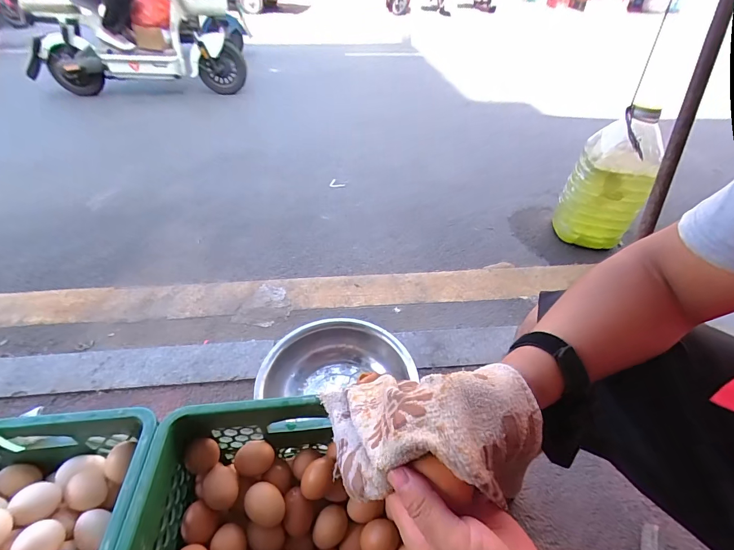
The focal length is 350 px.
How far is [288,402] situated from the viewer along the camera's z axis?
17.28 inches

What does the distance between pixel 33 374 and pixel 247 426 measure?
2.520 ft

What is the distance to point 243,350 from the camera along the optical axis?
90.8 centimetres

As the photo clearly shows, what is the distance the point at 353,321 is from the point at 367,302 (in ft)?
0.733

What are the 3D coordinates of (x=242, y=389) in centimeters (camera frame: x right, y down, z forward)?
(-29.6, 27.2, 83.9)

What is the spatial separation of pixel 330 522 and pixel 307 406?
0.148 meters

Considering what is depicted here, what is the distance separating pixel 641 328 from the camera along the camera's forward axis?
0.312 m

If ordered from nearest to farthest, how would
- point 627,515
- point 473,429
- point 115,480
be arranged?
point 473,429 → point 115,480 → point 627,515

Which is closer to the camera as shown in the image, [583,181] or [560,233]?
[583,181]

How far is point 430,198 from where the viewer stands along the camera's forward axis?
151.3 centimetres

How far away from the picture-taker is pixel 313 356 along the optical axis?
2.759 ft

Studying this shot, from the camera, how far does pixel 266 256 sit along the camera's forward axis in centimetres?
124.3

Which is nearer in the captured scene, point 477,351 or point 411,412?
point 411,412

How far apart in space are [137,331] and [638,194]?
62.43 inches

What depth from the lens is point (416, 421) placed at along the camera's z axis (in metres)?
0.236

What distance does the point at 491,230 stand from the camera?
1361mm

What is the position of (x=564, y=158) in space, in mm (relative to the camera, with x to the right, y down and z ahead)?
(992, -587, 1770)

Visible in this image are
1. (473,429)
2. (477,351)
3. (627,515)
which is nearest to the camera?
(473,429)

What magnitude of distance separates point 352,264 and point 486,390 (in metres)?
0.981

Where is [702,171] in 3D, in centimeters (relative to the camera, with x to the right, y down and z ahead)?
(146.2, -45.3, 153.6)

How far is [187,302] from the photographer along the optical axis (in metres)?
1.084

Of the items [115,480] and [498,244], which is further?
[498,244]

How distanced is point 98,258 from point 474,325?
1.245 meters
